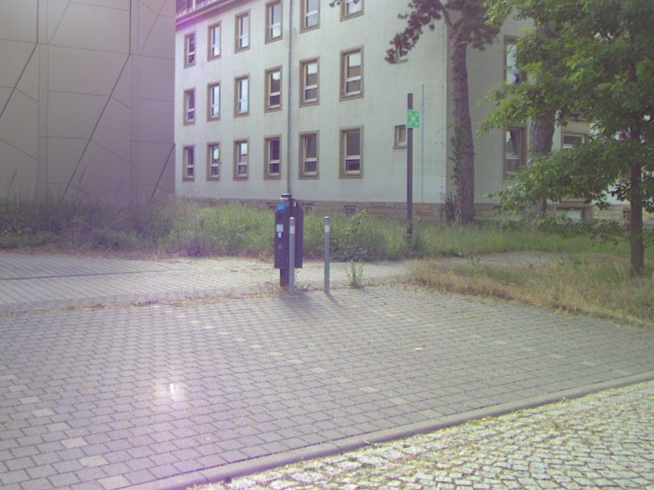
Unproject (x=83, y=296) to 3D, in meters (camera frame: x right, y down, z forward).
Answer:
(-3.17, 0.67, 8.75)

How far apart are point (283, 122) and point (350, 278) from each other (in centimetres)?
2473

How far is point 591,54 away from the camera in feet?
37.2

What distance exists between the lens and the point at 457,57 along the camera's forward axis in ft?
77.5

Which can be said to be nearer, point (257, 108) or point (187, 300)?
point (187, 300)

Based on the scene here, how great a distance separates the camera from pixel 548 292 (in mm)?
10525

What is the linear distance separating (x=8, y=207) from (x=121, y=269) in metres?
4.73

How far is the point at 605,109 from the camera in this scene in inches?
460

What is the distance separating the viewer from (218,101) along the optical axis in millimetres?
39677

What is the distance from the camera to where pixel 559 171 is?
12.0m

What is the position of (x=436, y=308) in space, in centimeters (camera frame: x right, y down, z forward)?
(136, 77, 956)

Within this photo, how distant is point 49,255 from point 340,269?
5.35 meters

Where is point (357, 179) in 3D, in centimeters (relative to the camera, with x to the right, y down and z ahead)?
(127, -278, 3130)

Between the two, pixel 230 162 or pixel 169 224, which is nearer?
pixel 169 224

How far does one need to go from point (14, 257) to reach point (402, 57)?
20.8m

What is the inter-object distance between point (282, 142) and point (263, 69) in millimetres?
4225

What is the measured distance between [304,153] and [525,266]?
23157mm

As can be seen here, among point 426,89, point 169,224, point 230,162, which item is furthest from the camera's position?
point 230,162

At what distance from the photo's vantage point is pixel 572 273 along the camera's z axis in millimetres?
12294

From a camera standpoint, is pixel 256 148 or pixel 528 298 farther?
pixel 256 148

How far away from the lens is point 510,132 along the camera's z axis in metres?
31.2

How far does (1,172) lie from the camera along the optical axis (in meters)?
16.9

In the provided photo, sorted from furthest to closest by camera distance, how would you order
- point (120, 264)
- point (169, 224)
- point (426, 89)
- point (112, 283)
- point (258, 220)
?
point (426, 89)
point (258, 220)
point (169, 224)
point (120, 264)
point (112, 283)
